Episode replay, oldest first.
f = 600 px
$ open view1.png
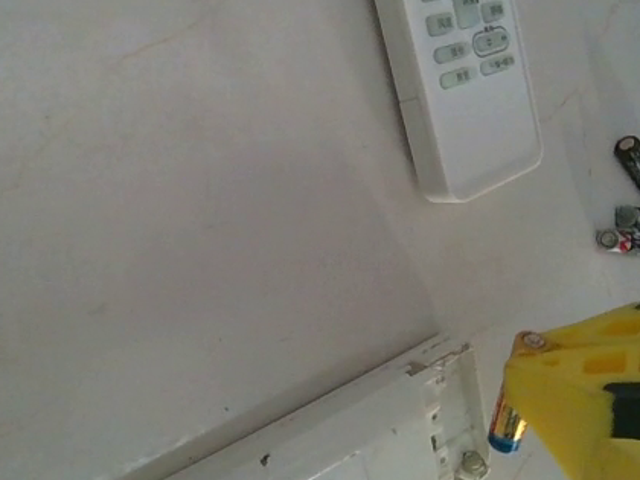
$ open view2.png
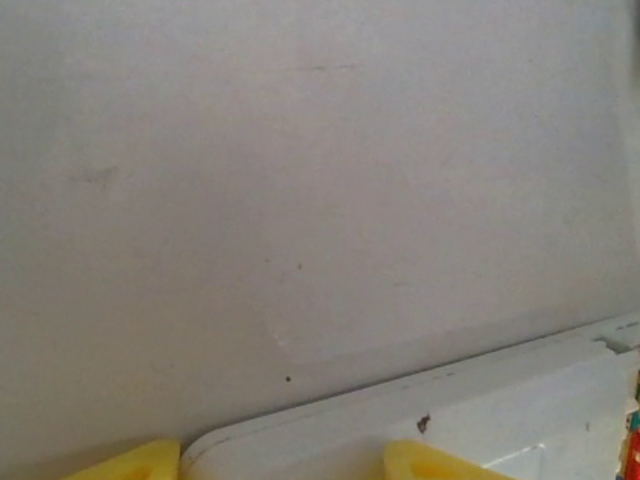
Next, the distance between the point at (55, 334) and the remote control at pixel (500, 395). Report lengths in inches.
3.0 inches
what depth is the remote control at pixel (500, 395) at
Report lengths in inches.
4.3 inches
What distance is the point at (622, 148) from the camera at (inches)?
5.2 inches
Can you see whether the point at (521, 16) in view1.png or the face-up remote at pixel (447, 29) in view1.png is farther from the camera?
The point at (521, 16) in view1.png
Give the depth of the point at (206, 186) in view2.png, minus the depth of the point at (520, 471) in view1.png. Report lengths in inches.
-6.4 inches
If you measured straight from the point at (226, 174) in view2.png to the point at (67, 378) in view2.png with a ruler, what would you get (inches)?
1.4 inches
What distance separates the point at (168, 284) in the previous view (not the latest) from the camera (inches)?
6.0 inches
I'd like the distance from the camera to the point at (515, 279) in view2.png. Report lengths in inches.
4.9 inches
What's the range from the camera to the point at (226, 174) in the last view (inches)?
3.3 inches
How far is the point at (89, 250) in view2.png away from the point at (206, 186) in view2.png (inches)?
0.7 inches
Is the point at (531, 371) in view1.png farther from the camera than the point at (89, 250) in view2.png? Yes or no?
Yes
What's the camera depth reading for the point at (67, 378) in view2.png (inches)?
3.1 inches
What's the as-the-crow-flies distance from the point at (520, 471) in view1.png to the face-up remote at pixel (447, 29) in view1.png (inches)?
6.8 inches
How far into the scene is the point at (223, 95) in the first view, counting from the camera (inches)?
6.4 inches
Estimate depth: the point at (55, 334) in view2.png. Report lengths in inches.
3.0 inches
